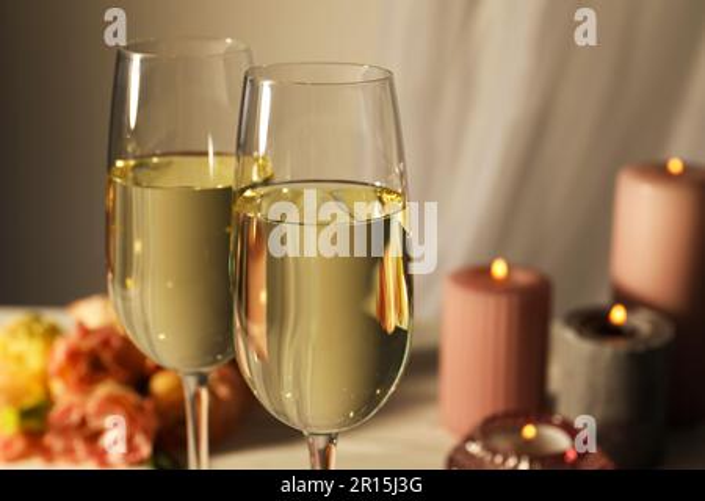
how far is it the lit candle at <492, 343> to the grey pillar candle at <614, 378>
2.8 inches.
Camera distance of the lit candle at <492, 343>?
36.4 inches.
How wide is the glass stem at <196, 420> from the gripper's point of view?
0.4 inches.
